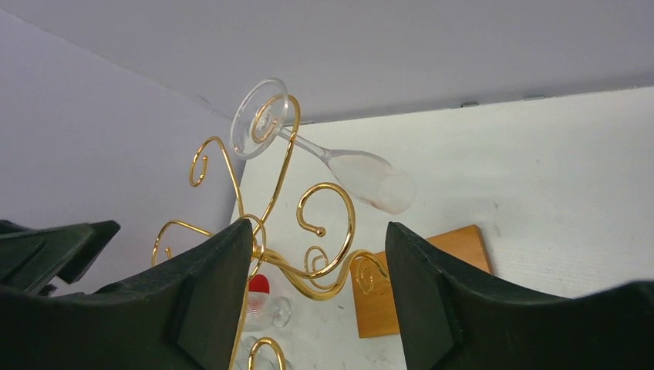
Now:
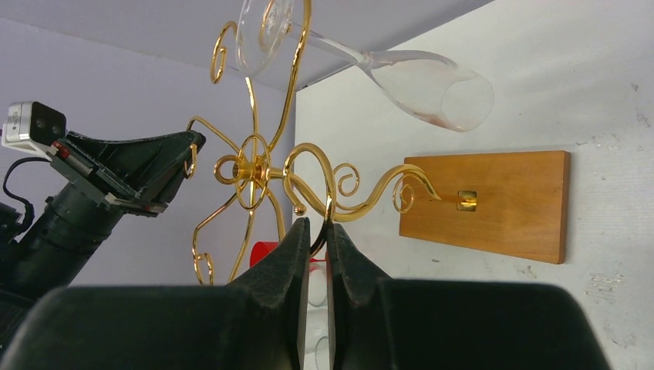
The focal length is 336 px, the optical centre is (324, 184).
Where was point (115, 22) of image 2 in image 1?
[104, 35]
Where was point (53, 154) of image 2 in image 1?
moved
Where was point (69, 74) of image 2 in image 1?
[41, 66]
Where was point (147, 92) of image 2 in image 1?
[115, 100]
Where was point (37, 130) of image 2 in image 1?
moved
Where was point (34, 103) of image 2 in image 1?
moved
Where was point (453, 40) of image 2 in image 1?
[390, 131]
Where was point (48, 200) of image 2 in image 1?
moved
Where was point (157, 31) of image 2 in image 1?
[142, 53]
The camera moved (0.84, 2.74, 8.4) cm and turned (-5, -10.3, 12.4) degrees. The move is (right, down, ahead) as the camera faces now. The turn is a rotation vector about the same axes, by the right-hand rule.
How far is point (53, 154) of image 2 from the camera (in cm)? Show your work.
In image 1: it moved, so can't triangulate
Depth by eye: about 30.8 cm
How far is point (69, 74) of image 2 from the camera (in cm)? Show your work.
In image 1: (41, 66)
Lens distortion: small
Without the rotation = (41, 66) rotated by (5, 10.3, -12.4) degrees = (107, 101)
Shift in x = 107 - 69 = 38 px
Pixels from centre = 107 - 324 = -217 px
Depth = (focal length * move right - pixels from centre * move ahead) / shift = (336 * 0.84 - (-217) * 8.4) / 38 = (282.24 - (-1822.8)) / 38 = 2105.04 / 38 = 55.4 cm
